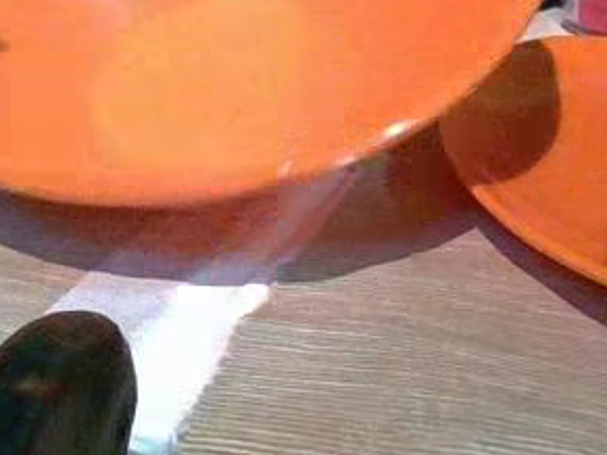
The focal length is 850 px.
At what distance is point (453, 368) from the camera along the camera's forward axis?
15.4cm

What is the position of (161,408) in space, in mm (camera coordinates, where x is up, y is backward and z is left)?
(-32, -149, 25)

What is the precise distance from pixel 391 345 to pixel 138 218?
0.087m

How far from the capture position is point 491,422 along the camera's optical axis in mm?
139

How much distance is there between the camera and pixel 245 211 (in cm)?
22.2

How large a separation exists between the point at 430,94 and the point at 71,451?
4.98 inches

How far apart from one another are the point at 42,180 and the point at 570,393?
119 mm

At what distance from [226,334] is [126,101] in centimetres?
11.9

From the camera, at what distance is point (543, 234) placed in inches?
6.89

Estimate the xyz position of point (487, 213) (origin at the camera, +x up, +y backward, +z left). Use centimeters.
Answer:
(0.3, -21.4, -4.7)

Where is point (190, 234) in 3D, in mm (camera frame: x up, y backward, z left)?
(-2, -211, 28)

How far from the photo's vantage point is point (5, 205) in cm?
23.3

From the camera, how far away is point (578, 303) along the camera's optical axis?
0.566 ft

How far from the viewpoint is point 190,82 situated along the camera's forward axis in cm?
26.7

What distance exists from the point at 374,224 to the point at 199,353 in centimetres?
6.6

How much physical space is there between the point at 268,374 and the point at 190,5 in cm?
17.7

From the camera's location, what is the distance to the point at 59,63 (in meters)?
0.271

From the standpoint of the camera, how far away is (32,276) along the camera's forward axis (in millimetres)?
195
